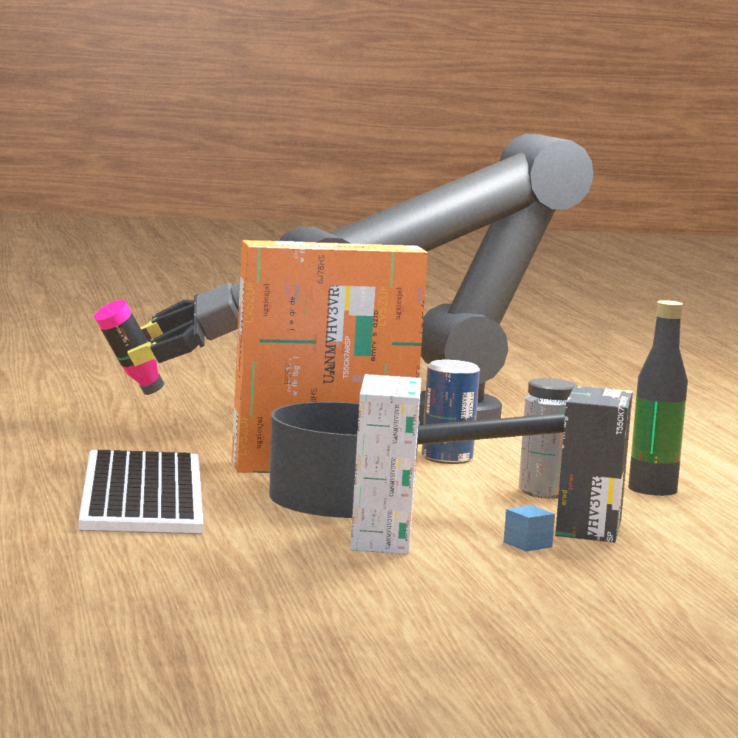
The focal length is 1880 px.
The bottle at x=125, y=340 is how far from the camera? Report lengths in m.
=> Maybe 2.38 m.
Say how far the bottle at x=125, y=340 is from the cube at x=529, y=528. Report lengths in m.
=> That's roughly 0.65 m.
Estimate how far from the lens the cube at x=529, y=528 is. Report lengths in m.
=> That's 2.00 m.
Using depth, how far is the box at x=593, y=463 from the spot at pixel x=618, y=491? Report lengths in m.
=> It comes to 0.04 m.
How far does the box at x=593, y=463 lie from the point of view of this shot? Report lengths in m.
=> 2.04 m, roughly.
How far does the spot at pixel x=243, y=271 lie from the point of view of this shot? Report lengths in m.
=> It's about 2.23 m away.
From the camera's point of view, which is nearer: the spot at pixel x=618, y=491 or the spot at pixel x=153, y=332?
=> Closer: the spot at pixel x=618, y=491
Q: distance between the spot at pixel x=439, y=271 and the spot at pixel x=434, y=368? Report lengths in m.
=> It's about 1.73 m.
